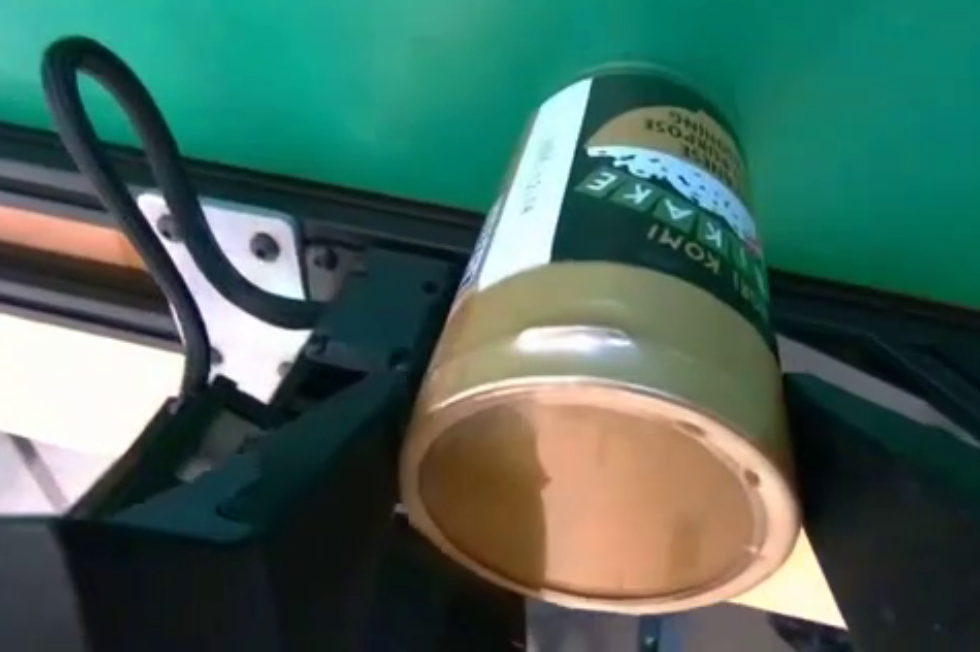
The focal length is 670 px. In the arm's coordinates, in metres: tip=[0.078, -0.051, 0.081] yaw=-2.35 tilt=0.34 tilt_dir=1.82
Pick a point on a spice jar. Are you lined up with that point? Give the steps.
Spice jar: pixel (601, 395)
Where the gripper would land: (575, 404)
Error right in the image ≈ 0.004 m
Error up in the image ≈ 0.022 m
Image right, in the arm's axes = (cos(yaw), sin(yaw)) = (cos(-2.35), sin(-2.35)) = (-0.703, -0.711)
Image up, in the arm's axes = (-sin(yaw), cos(yaw)) = (0.711, -0.703)
Move = error right · image right + error up · image up = 0.004 · (-0.703, -0.711) + 0.022 · (0.711, -0.703) = (0.013, -0.018) m
New position = tip + move = (0.078, -0.051) + (0.013, -0.018) = (0.091, -0.069) m
Length of the move = √(0.013² + (-0.018)²) = 0.022 m
Lined up (within 0.02 m)? 0.022 ≥ 0.02, so no
